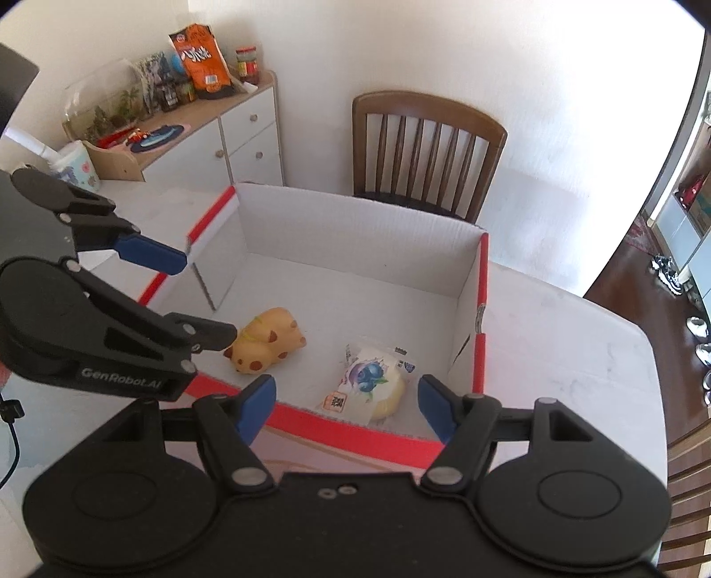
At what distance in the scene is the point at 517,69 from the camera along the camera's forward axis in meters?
0.636

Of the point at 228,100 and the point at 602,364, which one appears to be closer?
the point at 602,364

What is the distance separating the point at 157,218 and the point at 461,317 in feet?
1.605

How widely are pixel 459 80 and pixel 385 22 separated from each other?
26.6 cm

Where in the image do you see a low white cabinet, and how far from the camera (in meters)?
(249, 133), 0.878 meters

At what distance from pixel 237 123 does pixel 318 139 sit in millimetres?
315

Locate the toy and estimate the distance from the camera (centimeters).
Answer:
(266, 340), 29.5 centimeters

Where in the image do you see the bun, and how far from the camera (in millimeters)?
(368, 382), 270 millimeters

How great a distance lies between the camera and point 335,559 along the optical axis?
0.038 meters

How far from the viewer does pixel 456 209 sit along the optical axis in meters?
1.006

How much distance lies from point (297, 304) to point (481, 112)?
2.681 ft

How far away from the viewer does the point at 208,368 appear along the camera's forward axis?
0.321m

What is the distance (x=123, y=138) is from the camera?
620 mm

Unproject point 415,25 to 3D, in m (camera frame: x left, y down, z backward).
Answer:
(-0.181, -0.751, -0.641)

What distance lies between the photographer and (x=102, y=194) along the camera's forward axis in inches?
21.38

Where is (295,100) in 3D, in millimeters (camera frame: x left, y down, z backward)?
(174, -676, -940)

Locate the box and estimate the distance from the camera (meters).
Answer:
[355, 235], 0.352 meters

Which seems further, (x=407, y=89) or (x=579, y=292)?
(x=579, y=292)

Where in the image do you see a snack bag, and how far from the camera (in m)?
(202, 59), 0.679 m

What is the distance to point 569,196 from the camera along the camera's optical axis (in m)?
0.857

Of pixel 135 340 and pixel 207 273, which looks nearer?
pixel 135 340

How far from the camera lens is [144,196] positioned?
20.56 inches
